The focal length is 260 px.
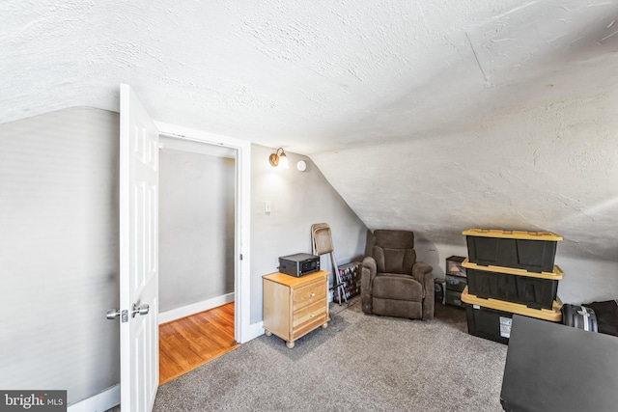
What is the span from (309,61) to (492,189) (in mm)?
2224

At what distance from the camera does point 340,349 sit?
8.00 feet

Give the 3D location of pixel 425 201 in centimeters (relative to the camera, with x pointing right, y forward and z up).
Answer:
(137, 300, 6)

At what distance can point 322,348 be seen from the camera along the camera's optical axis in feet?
8.05

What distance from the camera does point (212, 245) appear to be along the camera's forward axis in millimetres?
3488

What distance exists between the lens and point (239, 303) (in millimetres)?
2574

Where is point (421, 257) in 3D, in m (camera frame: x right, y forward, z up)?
(1.79, 4.07, -0.82)

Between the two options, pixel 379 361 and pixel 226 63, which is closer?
pixel 226 63

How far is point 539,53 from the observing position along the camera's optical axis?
102cm

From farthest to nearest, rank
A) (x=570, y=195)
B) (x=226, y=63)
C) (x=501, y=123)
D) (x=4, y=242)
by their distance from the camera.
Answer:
(x=570, y=195)
(x=501, y=123)
(x=4, y=242)
(x=226, y=63)

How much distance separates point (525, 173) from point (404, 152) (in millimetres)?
964

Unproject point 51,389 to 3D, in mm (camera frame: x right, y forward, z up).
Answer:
(-1558, 1549, -1111)

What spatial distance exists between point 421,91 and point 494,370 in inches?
92.5

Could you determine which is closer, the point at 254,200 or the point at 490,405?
the point at 490,405

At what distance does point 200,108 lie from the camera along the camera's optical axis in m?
1.66

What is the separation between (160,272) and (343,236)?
247cm

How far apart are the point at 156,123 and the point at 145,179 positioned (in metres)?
0.67

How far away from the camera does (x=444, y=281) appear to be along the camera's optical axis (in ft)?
12.3

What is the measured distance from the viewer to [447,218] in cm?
316

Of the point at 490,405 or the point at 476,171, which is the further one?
the point at 476,171

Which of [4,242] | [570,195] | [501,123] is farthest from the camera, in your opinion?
[570,195]

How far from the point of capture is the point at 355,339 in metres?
2.63

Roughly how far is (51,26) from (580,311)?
386 cm
